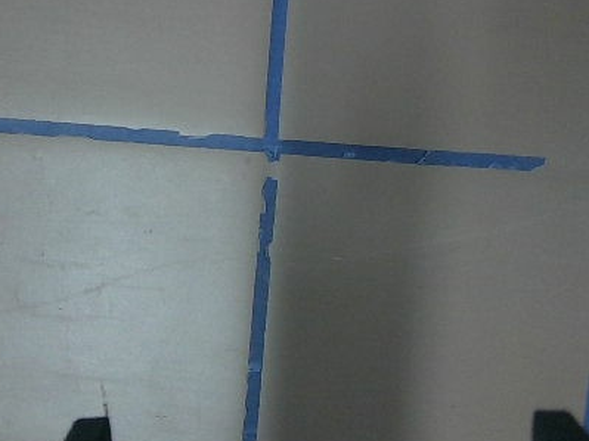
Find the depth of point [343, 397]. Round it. 49 cm
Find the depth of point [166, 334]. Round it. 48 cm
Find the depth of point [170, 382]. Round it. 48 cm
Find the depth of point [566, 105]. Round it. 47 cm
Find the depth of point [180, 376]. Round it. 48 cm
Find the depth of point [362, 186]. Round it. 47 cm
